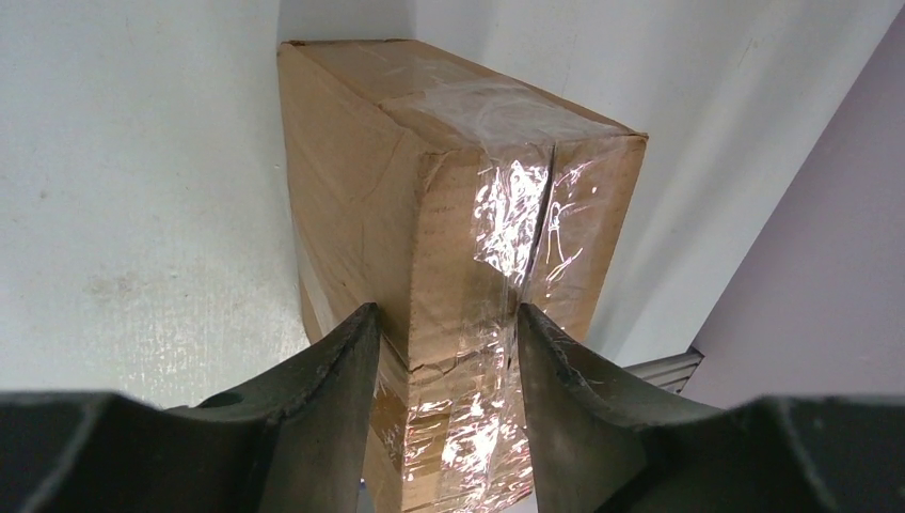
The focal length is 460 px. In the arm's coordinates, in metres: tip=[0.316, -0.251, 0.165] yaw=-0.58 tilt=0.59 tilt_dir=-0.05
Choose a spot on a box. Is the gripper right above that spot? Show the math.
Box: pixel (463, 176)
Where the gripper would land: (448, 312)
Error right in the image ≈ 0.000 m
Error up in the image ≈ 0.051 m
Image right, in the arm's axes = (cos(yaw), sin(yaw)) = (cos(-0.58), sin(-0.58)) = (0.836, -0.548)
Image up, in the arm's axes = (-sin(yaw), cos(yaw)) = (0.548, 0.836)
Move = error right × image right + error up × image up = 0.000 × (0.836, -0.548) + 0.051 × (0.548, 0.836) = (0.028, 0.043) m
Goal = tip + move = (0.316, -0.251) + (0.028, 0.043) = (0.344, -0.208) m
Distance to move = √(0.028² + 0.043²) = 0.051 m
Lined up (within 0.02 m)? 0.051 ≥ 0.02, so no
